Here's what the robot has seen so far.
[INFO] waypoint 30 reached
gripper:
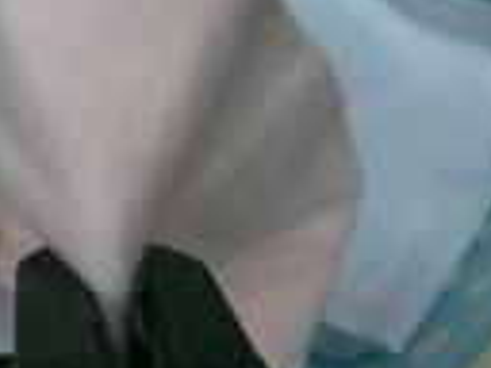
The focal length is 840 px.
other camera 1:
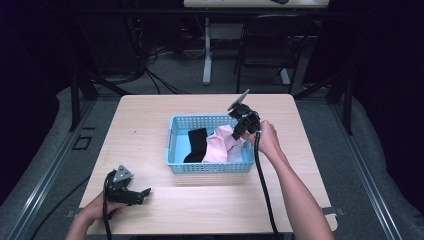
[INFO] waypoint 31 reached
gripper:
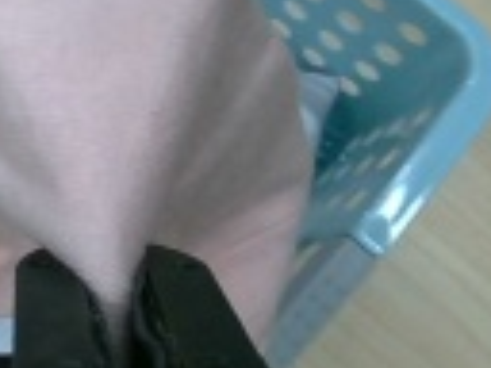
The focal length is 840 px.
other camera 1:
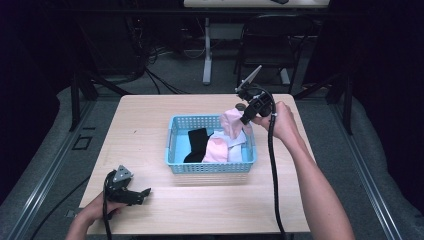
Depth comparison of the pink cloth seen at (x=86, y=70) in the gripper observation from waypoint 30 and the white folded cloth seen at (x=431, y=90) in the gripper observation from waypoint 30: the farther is the white folded cloth.
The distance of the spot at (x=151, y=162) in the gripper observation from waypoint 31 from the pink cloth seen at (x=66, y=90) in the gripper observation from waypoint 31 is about 13 mm.
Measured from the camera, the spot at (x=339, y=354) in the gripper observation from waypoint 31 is 310 mm away.
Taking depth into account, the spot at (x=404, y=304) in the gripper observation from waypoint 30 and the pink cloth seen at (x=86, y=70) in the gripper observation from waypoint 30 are 109 mm apart.
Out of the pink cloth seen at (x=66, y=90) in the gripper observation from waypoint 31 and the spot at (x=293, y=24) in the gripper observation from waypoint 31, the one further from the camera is the spot at (x=293, y=24) in the gripper observation from waypoint 31.
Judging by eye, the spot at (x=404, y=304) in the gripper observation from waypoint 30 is 184 mm from the camera.
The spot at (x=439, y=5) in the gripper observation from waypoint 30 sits 199 mm from the camera.
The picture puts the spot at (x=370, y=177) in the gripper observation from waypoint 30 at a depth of 189 mm.
